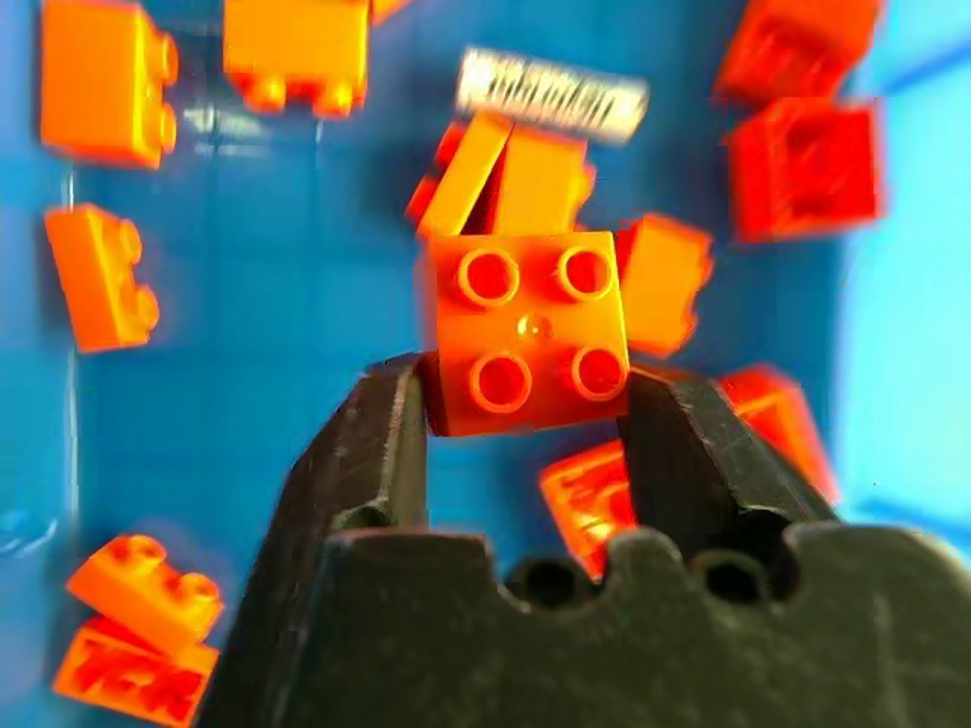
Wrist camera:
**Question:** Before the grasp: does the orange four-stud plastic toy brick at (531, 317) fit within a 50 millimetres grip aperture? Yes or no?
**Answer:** Yes.

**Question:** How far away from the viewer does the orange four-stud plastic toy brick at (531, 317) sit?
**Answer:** ~100 millimetres.

